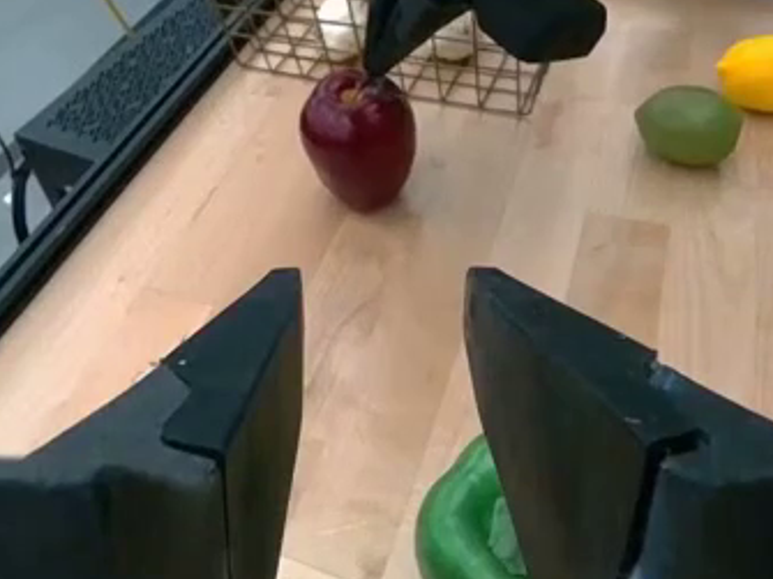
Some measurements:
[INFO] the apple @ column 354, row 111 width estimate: 8.0 cm.
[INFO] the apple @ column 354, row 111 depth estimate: 44.5 cm.
